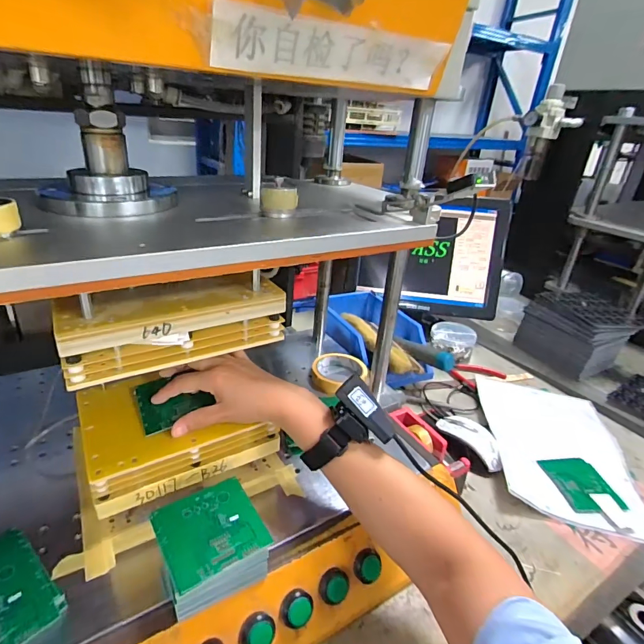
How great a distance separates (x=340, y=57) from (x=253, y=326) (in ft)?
0.797

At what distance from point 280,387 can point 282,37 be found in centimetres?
31.3

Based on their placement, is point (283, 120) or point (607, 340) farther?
point (607, 340)

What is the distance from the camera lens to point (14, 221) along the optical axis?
29.7 cm

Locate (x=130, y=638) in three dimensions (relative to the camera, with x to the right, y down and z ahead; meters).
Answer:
(-0.158, 0.258, 0.335)

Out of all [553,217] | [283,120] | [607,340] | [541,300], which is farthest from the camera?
[553,217]

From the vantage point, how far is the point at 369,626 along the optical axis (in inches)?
17.22

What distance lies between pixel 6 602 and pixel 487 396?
0.750 m

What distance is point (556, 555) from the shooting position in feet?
1.730

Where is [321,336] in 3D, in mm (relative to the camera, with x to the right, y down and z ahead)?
(-3, 27, 775)

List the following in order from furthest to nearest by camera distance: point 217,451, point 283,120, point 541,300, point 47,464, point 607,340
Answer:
point 541,300, point 607,340, point 283,120, point 47,464, point 217,451

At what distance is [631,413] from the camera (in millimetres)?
816

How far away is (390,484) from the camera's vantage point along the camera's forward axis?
389 mm

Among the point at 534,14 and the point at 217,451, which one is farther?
the point at 534,14

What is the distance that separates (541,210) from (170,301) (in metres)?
1.113

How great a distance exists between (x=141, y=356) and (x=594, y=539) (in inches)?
23.94

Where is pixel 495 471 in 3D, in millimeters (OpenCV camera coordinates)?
(253, 217, 615)

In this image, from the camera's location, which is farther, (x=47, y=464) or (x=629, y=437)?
(x=629, y=437)

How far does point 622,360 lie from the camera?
0.936m

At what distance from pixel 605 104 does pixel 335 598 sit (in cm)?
115.9

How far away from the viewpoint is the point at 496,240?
913 millimetres

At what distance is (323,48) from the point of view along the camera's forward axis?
0.979 feet

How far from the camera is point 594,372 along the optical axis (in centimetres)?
89.1
